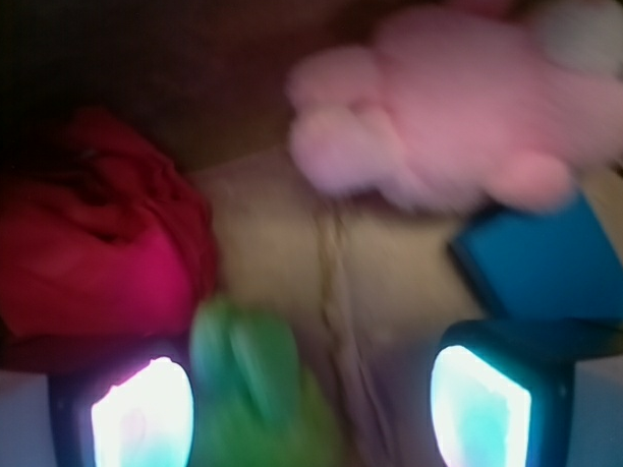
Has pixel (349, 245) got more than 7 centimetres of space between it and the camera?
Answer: yes
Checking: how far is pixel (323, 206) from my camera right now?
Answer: about 10.6 centimetres
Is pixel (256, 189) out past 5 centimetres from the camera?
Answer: yes
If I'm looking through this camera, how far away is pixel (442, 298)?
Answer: about 10.2 centimetres
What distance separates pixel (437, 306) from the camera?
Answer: about 10.2 centimetres
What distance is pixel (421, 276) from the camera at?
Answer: about 10.3 centimetres
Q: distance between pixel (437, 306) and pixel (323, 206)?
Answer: about 4.6 centimetres
